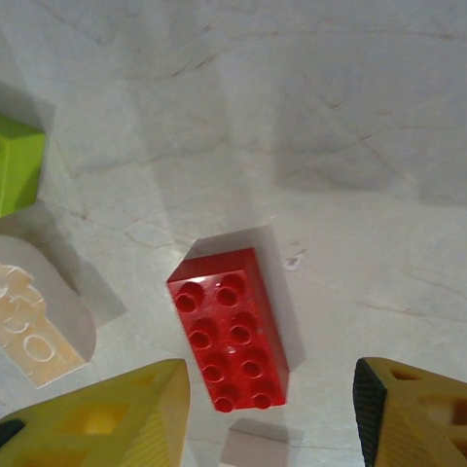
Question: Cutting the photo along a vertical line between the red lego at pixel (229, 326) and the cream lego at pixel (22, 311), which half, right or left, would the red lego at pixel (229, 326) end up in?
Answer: right

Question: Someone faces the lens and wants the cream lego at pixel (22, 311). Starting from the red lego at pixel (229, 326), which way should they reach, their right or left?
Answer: right

